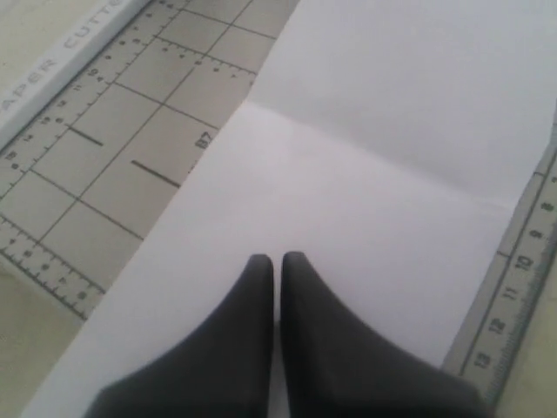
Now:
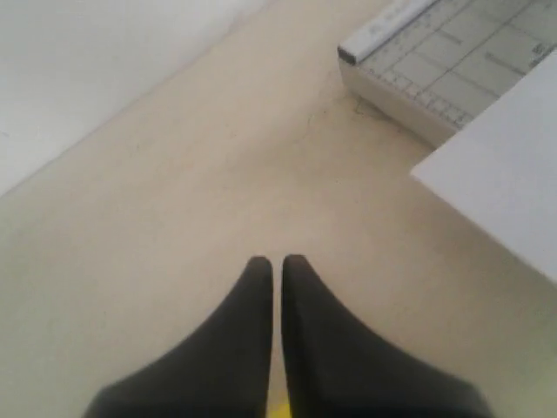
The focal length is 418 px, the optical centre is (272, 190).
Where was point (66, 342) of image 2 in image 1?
out of view
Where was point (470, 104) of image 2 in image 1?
[106, 254]
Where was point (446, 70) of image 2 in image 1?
[77, 195]
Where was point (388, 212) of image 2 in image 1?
out of view
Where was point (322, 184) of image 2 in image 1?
out of view
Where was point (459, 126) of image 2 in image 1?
[88, 303]
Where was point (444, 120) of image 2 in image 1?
[66, 294]
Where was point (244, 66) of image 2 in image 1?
out of view
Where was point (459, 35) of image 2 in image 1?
[100, 131]
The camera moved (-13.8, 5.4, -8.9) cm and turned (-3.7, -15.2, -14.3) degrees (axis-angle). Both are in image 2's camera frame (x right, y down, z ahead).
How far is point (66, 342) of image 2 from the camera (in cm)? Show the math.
Match in image 1: out of view, so can't triangulate
Estimated depth ~ 28.9 cm
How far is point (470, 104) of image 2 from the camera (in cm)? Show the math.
Match in image 1: (106, 254)
Lens distortion: small
With the camera's turn undone = (106, 254) rotated by (3.7, 15.2, 14.3) degrees = (218, 197)
Parallax in x = 218 - 470 = -252 px
Pixels from centre = 218 - 272 = -54 px
Depth = (focal length * move right - pixels from centre * move ahead) / parallax = (418 * (-13.8) - (-54) * (-8.9)) / (-252) = (-5768.4 - 480.6) / (-252) = -6249 / (-252) = 24.8 cm
